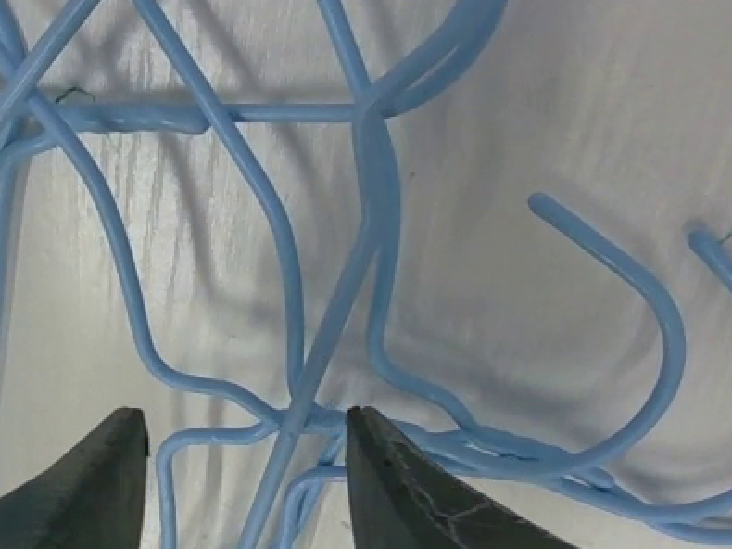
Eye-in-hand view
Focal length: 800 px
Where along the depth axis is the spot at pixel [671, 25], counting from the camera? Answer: Maybe 14.6 centimeters.
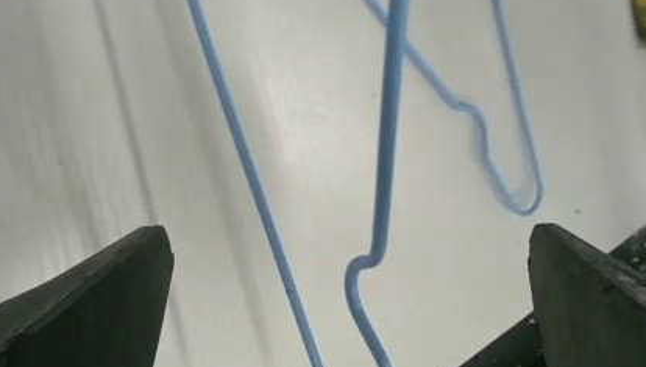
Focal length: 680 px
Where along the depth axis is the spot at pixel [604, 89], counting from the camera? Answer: Maybe 45.8 centimeters.
